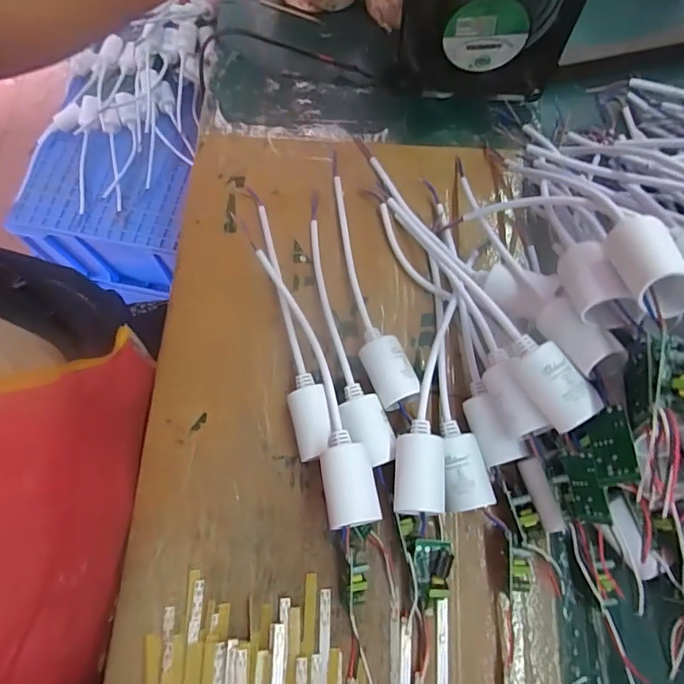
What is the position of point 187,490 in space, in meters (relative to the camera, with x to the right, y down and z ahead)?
(-0.099, 0.095, 0.310)

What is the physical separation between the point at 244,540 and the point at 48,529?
0.353 ft

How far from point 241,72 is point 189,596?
1.330ft

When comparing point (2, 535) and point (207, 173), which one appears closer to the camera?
point (2, 535)

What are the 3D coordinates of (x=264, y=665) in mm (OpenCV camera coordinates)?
(-43, 180, 271)

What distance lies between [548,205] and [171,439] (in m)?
0.283

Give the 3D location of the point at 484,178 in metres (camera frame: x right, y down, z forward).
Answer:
(0.117, -0.134, 0.399)

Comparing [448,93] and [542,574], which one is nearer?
[542,574]

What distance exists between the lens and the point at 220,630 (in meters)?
0.281

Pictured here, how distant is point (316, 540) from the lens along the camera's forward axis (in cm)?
30.1

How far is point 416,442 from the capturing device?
0.922 ft

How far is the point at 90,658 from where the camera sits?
10.90 inches

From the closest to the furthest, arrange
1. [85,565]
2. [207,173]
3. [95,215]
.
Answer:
[85,565]
[207,173]
[95,215]

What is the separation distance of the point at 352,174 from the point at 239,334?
15.5 cm

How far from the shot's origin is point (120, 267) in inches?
30.90

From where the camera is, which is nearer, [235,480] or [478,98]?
[235,480]

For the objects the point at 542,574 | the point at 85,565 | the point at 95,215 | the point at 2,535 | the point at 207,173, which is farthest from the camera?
the point at 95,215

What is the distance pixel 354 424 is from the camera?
297 mm

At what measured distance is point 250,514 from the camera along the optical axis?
30.6 centimetres

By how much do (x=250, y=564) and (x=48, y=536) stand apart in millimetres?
112

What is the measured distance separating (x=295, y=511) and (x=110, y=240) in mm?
566

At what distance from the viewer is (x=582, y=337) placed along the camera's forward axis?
0.830ft

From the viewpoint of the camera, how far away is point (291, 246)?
0.362 metres
